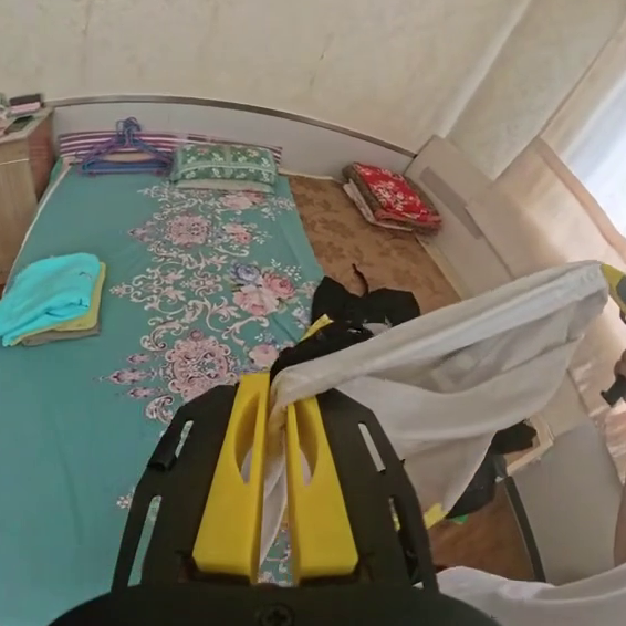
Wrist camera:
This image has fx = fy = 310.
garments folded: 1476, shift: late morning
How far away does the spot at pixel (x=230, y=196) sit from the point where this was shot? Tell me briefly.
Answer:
I'd say 1.76 meters.
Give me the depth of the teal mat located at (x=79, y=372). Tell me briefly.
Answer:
It's roughly 0.82 meters from the lens.
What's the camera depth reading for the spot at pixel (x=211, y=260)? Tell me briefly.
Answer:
1.36 meters from the camera.
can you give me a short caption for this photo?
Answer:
sorting laundry on a floral bed
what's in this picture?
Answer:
a black and yellow gripper holds a white piece of fabric over a bed with a teal floral cover, with folded cloths, hangers and a pillow lying on the bed.
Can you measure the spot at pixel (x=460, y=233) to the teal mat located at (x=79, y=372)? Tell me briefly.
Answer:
Looks like 2.40 meters.
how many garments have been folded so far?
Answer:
1476 garments have been folded so far.
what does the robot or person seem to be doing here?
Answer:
it looks like they're handling laundry, probably getting ready to fold a white garment or cloth.
